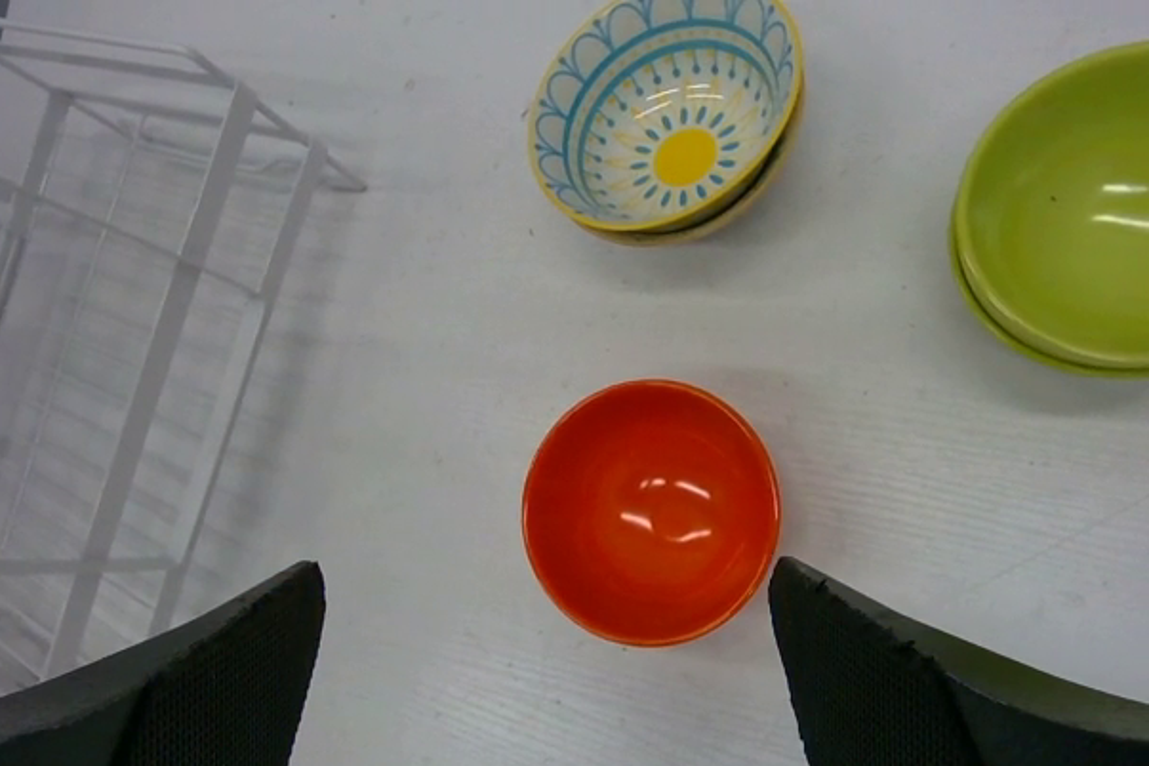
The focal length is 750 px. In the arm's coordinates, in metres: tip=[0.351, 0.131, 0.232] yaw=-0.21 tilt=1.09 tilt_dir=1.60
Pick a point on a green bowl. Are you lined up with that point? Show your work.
Green bowl: at (1064, 210)
Where the gripper would land if lowered straight down: (737, 575)
Offset right in the picture ~ 0.132 m
Offset up in the picture ~ 0.142 m
Picture right, in the arm's axes = (cos(yaw), sin(yaw)) = (cos(-0.21), sin(-0.21)) = (0.978, -0.208)
Picture up, in the arm's axes = (-sin(yaw), cos(yaw)) = (0.208, 0.978)
Move = offset right * picture right + offset up * picture up = 0.132 * (0.978, -0.208) + 0.142 * (0.208, 0.978) = (0.159, 0.111) m
Goal = tip + move = (0.351, 0.131) + (0.159, 0.111) = (0.510, 0.242) m
Length of the move = sqrt(0.159**2 + 0.111**2) = 0.194 m
Lined up (within 0.02 m)? 0.194 >= 0.02, so no
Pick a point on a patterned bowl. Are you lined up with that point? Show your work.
Patterned bowl: at (669, 115)
Where the gripper would land if lowered straight down: (737, 575)
Offset right in the picture ~ -0.026 m
Offset up in the picture ~ 0.226 m
Picture right, in the arm's axes = (cos(yaw), sin(yaw)) = (cos(-0.21), sin(-0.21)) = (0.978, -0.208)
Picture up, in the arm's axes = (-sin(yaw), cos(yaw)) = (0.208, 0.978)
Move = offset right * picture right + offset up * picture up = -0.026 * (0.978, -0.208) + 0.226 * (0.208, 0.978) = (0.022, 0.226) m
Goal = tip + move = (0.351, 0.131) + (0.022, 0.226) = (0.373, 0.357) m
Length of the move = sqrt(0.022**2 + 0.226**2) = 0.227 m
Lined up (within 0.02 m)? 0.227 >= 0.02, so no
